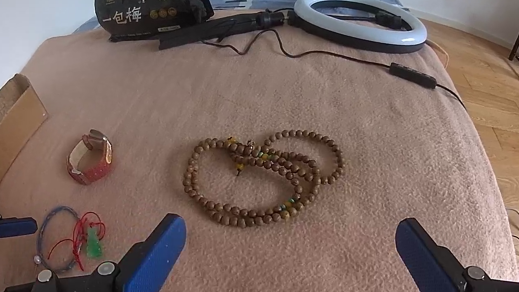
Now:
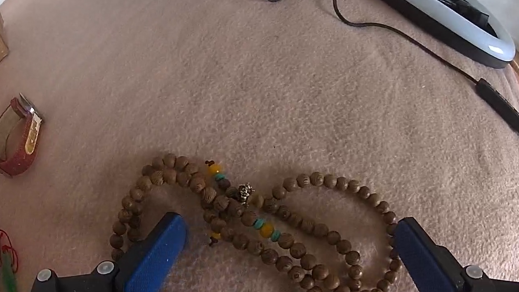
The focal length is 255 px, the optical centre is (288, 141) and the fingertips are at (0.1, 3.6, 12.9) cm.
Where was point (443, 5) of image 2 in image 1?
[353, 24]
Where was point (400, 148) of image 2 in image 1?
[331, 113]
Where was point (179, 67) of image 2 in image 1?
[198, 102]
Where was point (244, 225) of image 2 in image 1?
[253, 160]
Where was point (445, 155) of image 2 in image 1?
[363, 111]
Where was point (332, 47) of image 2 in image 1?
[283, 72]
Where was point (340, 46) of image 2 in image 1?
[288, 70]
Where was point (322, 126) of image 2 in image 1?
[284, 112]
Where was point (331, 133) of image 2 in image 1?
[289, 115]
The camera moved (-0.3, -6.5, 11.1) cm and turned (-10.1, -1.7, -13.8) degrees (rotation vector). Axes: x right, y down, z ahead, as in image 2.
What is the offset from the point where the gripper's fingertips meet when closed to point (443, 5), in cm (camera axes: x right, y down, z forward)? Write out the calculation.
Same point in image 1: (353, 24)
Lens distortion: too large to triangulate
Depth by eye ≈ 19.3 cm
Right of the camera ≈ 15.5 cm
Down from the camera ≈ -13.6 cm
Offset = (right, down, depth) − fingertips = (15.5, -13.6, 19.3) − (0.1, 3.6, 12.9) = (15.4, -17.2, 6.4) cm
Between the fingers? no
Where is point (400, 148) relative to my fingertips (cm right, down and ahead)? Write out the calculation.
Same point in image 1: (331, 113)
Lens distortion: small
With the camera's turn undone = (331, 113) rotated by (10.1, 1.7, 13.8) degrees = (351, 79)
Parallax in y = 79 − 148 = -69 px
Pixels from centre = 79 − 141 = -62 px
Depth = (focal length × move down − pixels from centre × move ahead) ÷ parallax = (255 × (-6.5) − (-62) × 11.1) ÷ (-69) = (-1657.5 − (-688.2)) ÷ (-69) = -969.3 ÷ (-69) = 14.0 cm
Right of the camera ≈ 6.7 cm
Down from the camera ≈ 0.4 cm
Offset = (right, down, depth) − fingertips = (6.7, 0.4, 14.0) − (0.1, 3.6, 12.9) = (6.6, -3.2, 1.1) cm
Between the fingers? no
